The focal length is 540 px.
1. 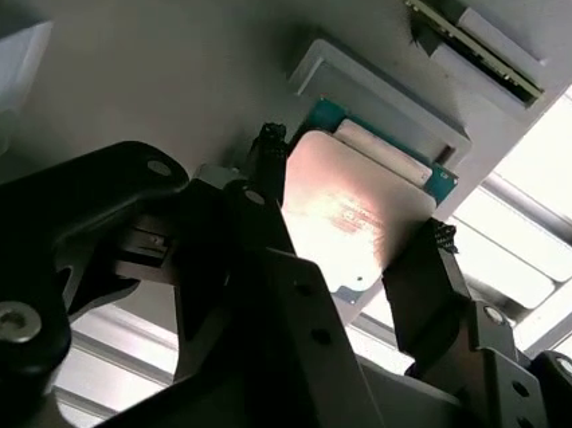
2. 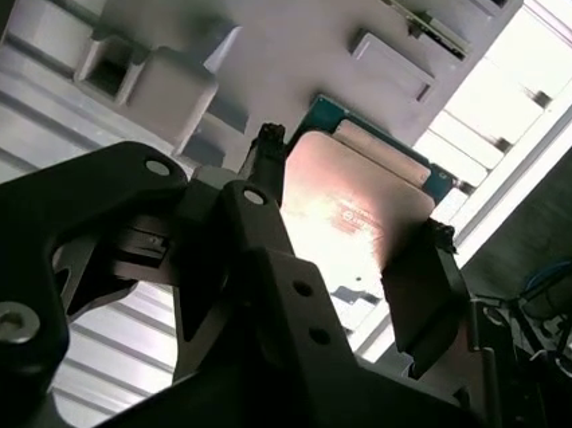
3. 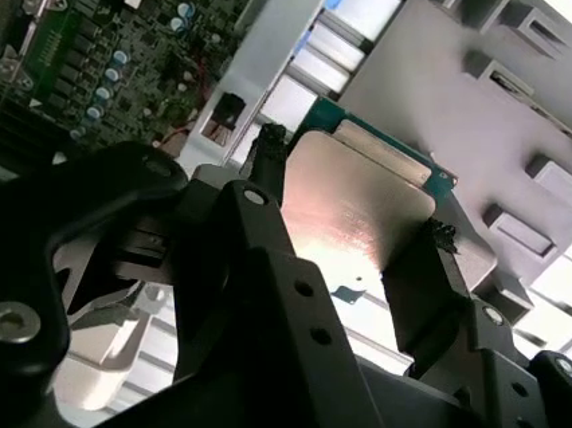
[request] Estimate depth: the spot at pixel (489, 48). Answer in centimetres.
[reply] 34.5 cm
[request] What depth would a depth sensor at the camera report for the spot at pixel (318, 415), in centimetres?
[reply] 6.3 cm
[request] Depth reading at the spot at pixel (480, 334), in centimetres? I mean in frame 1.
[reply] 10.5 cm
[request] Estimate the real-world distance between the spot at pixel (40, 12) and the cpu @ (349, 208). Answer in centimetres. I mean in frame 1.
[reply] 10.8 cm
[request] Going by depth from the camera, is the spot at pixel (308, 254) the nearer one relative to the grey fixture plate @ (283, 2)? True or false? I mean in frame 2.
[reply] true
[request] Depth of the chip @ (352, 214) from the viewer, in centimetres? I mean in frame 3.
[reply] 14.5 cm
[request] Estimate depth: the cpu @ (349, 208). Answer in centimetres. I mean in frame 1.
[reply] 14.4 cm
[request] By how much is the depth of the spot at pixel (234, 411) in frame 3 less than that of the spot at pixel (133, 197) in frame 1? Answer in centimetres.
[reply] 2.8 cm
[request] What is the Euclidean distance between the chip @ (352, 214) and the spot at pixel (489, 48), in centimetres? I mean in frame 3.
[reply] 25.4 cm
